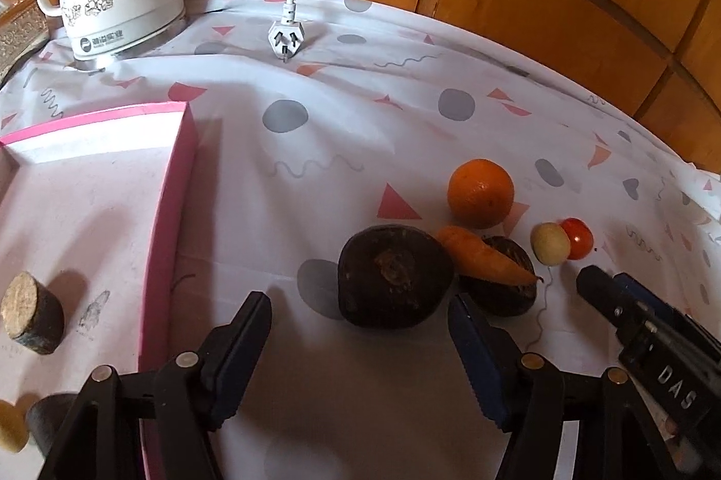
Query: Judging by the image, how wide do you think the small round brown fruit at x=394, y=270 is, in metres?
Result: 0.05 metres
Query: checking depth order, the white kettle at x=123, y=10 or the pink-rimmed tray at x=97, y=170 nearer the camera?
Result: the pink-rimmed tray
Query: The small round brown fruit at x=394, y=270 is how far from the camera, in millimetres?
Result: 124 millimetres
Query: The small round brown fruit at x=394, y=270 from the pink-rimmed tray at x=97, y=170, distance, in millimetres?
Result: 184 millimetres
